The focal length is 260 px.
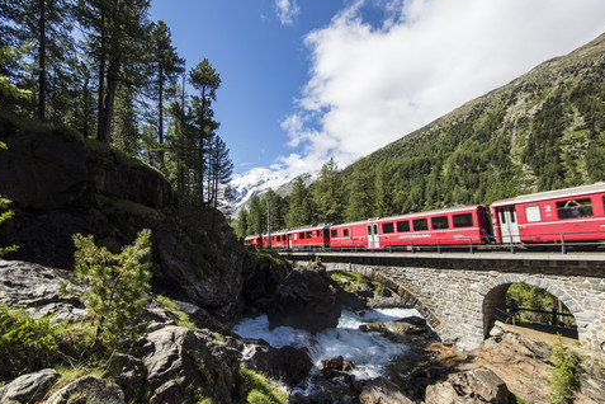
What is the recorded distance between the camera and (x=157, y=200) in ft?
52.8

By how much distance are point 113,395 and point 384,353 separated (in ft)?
60.4

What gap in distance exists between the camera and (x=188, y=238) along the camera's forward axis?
56.4ft

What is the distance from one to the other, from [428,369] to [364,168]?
32.2 metres

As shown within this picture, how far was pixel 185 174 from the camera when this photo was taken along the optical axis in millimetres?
31226

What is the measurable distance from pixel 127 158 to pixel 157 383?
14953 millimetres

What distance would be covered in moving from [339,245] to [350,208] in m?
17.5

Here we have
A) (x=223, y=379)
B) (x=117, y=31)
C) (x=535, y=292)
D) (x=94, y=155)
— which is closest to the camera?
(x=223, y=379)

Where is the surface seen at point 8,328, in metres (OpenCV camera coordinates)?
(-4.40, 1.90, 3.35)

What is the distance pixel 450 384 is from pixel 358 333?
1061cm

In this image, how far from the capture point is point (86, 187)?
1188 centimetres

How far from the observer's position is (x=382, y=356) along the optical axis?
17.2 m

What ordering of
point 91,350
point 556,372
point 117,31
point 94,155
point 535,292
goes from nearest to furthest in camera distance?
point 91,350
point 556,372
point 94,155
point 117,31
point 535,292

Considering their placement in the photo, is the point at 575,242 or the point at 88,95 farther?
the point at 88,95

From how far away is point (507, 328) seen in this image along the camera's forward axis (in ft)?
45.7

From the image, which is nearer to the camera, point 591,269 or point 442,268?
point 591,269

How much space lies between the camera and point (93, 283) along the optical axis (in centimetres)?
368

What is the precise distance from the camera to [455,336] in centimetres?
1475

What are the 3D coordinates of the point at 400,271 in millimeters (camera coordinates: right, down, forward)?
(6426, 4794, 17474)

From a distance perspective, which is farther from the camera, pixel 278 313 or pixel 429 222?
pixel 278 313

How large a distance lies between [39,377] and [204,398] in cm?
262

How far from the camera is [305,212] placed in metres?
48.2

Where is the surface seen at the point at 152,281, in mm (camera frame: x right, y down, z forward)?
(-8261, 4416, 13136)
